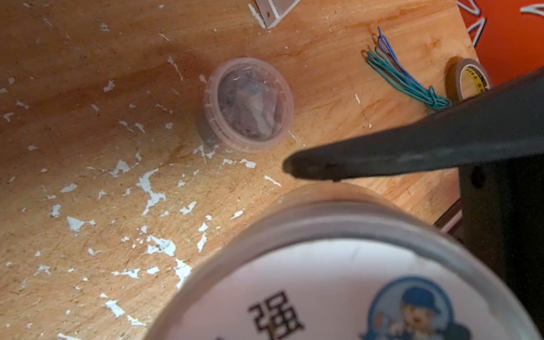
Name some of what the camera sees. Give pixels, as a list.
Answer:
- small clear cup [247, 103]

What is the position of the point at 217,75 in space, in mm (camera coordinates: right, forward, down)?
(-37, 280, -66)

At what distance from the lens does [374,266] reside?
0.203 feet

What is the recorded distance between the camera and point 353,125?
1.359 feet

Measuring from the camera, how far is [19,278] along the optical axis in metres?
0.269

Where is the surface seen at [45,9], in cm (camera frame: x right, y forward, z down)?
(-16.1, 29.9, -11.0)

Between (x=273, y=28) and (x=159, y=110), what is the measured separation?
14.5cm

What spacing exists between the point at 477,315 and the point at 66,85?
311 millimetres

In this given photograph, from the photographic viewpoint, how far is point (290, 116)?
0.302m

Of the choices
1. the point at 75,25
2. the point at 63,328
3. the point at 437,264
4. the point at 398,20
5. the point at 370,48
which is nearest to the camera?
the point at 437,264

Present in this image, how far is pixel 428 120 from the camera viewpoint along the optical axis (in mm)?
86

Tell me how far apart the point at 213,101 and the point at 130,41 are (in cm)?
10.1

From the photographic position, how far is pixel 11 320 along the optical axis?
0.868 ft

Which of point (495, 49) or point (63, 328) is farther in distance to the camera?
point (495, 49)

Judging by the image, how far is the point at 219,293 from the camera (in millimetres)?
66

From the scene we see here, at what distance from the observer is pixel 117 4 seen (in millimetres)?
322

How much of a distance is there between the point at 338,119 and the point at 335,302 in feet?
1.169

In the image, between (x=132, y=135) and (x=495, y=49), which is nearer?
(x=132, y=135)
